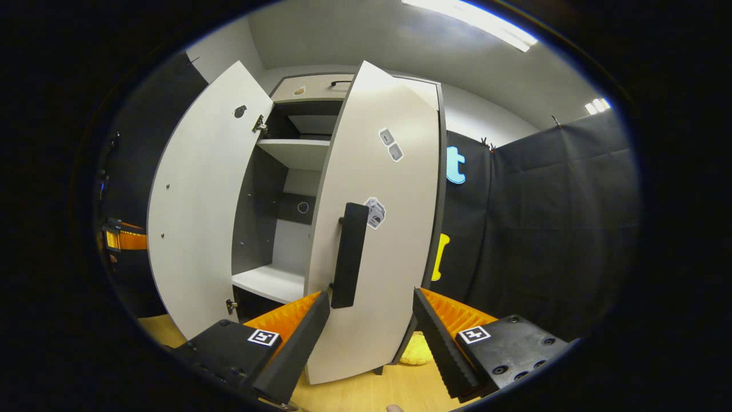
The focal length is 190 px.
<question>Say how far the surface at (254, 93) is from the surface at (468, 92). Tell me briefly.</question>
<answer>Best guess: 230.4 centimeters.</answer>
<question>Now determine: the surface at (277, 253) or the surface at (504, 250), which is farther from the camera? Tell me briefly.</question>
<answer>The surface at (504, 250).</answer>
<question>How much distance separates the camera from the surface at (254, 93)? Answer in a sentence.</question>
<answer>I'd estimate 31.4 centimeters.</answer>
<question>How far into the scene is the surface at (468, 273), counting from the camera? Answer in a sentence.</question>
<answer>I'd estimate 93.8 centimeters.</answer>
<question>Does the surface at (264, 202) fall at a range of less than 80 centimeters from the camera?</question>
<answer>Yes.</answer>
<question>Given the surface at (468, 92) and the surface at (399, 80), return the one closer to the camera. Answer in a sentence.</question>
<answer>The surface at (399, 80) is in front.</answer>
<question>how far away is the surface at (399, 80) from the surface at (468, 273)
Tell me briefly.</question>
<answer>Estimated: 114.9 centimeters.</answer>
